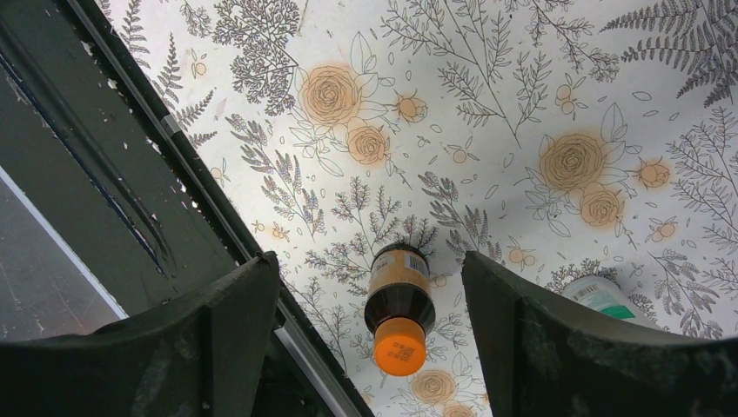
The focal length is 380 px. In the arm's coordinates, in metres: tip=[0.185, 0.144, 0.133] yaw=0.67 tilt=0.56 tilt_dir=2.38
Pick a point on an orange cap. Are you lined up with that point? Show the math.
Orange cap: at (398, 334)
Going straight down, the gripper lands at: (387, 181)
Error right in the picture ≈ 0.011 m
Error up in the picture ≈ -0.060 m
Picture right, in the arm's axes = (cos(yaw), sin(yaw)) = (cos(0.67), sin(0.67)) = (0.784, 0.621)
Picture up, in the arm's axes = (-sin(yaw), cos(yaw)) = (-0.621, 0.784)
Move = error right × picture right + error up × picture up = 0.011 × (0.784, 0.621) + (-0.060) × (-0.621, 0.784) = (0.046, -0.040) m
Target = tip + move = (0.185, 0.144) + (0.046, -0.040) = (0.231, 0.104) m
Length of the move = √(0.046² + (-0.040)²) = 0.061 m
Lined up (within 0.02 m)? 0.061 ≥ 0.02, so no
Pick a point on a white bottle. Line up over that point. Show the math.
White bottle: at (593, 291)
Going straight down, the gripper lands at: (387, 181)
Error right in the picture ≈ 0.149 m
Error up in the picture ≈ -0.075 m
Picture right, in the arm's axes = (cos(yaw), sin(yaw)) = (cos(0.67), sin(0.67)) = (0.784, 0.621)
Picture up, in the arm's axes = (-sin(yaw), cos(yaw)) = (-0.621, 0.784)
Move = error right × picture right + error up × picture up = 0.149 × (0.784, 0.621) + (-0.075) × (-0.621, 0.784) = (0.163, 0.034) m
Target = tip + move = (0.185, 0.144) + (0.163, 0.034) = (0.348, 0.178) m
Length of the move = √(0.163² + 0.034²) = 0.167 m
Lined up before the move (within 0.02 m)? 0.167 ≥ 0.02, so no
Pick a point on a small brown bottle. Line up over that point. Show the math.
Small brown bottle: at (398, 310)
Going straight down, the gripper lands at: (387, 181)
Error right in the picture ≈ 0.011 m
Error up in the picture ≈ -0.057 m
Picture right, in the arm's axes = (cos(yaw), sin(yaw)) = (cos(0.67), sin(0.67)) = (0.784, 0.621)
Picture up, in the arm's axes = (-sin(yaw), cos(yaw)) = (-0.621, 0.784)
Move = error right × picture right + error up × picture up = 0.011 × (0.784, 0.621) + (-0.057) × (-0.621, 0.784) = (0.044, -0.038) m
Target = tip + move = (0.185, 0.144) + (0.044, -0.038) = (0.229, 0.106) m
Length of the move = √(0.044² + (-0.038)²) = 0.058 m
Lined up before the move (within 0.02 m)? 0.058 ≥ 0.02, so no
